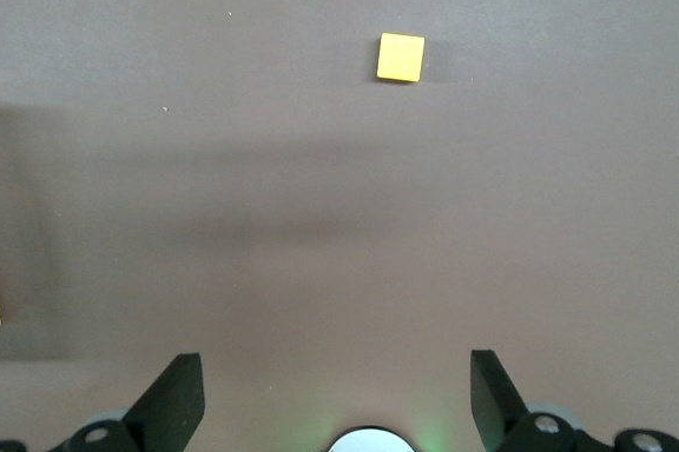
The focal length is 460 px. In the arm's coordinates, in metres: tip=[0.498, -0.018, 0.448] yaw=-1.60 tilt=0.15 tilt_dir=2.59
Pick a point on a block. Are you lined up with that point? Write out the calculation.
Block: pixel (400, 61)
Going straight down, the gripper lands at: (381, 153)
Error right in the picture ≈ 0.023 m
Error up in the picture ≈ 0.116 m
Picture right, in the arm's axes = (cos(yaw), sin(yaw)) = (cos(-1.60), sin(-1.60)) = (-0.029, -1.000)
Picture up, in the arm's axes = (-sin(yaw), cos(yaw)) = (1.000, -0.029)
Move = error right * picture right + error up * picture up = 0.023 * (-0.029, -1.000) + 0.116 * (1.000, -0.029) = (0.115, -0.026) m
Target = tip + move = (0.498, -0.018) + (0.115, -0.026) = (0.613, -0.044) m
Distance to move = sqrt(0.115^2 + (-0.026)^2) = 0.118 m
Lined up (within 0.02 m)? 0.118 >= 0.02, so no
